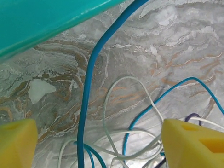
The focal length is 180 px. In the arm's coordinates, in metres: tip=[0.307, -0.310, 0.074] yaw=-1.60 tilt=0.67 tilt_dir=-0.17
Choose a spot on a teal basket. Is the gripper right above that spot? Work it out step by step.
Teal basket: at (62, 5)
Going straight down, the gripper lands at: (91, 118)
Offset right in the image ≈ -0.016 m
Offset up in the image ≈ 0.041 m
Image right, in the arm's axes = (cos(yaw), sin(yaw)) = (cos(-1.60), sin(-1.60)) = (-0.029, -1.000)
Image up, in the arm's axes = (-sin(yaw), cos(yaw)) = (1.000, -0.029)
Move = offset right · image right + offset up · image up = -0.016 · (-0.029, -1.000) + 0.041 · (1.000, -0.029) = (0.041, 0.015) m
New position = tip + move = (0.307, -0.310) + (0.041, 0.015) = (0.348, -0.295) m
Distance to move = √(0.041² + 0.015²) = 0.044 m
Lined up (within 0.02 m)? 0.044 ≥ 0.02, so no
